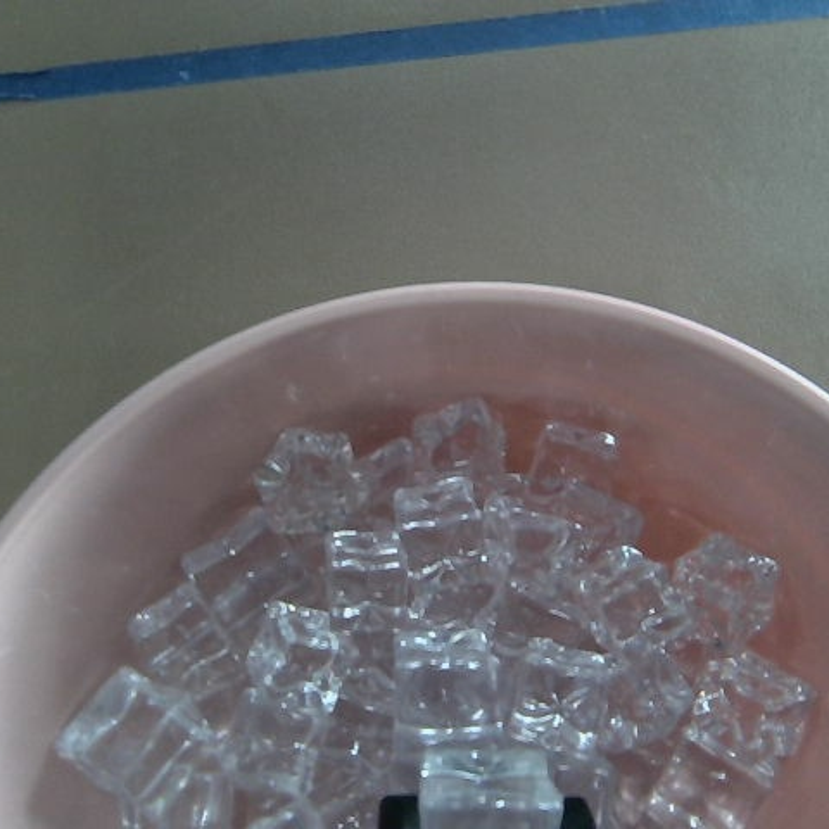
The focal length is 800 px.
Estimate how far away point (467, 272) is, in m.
0.24
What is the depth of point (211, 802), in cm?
18.5
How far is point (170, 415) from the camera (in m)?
0.14
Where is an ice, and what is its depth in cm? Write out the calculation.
Position in the image: (474, 786)
Opposite edges: (420, 788), (555, 788)
Size in the image = 555 - 420 = 135 px
Real size ≈ 2.5 cm
Distance = focal length · real size / size in the image = 800 · 2.5 / 135 = 14.8 cm
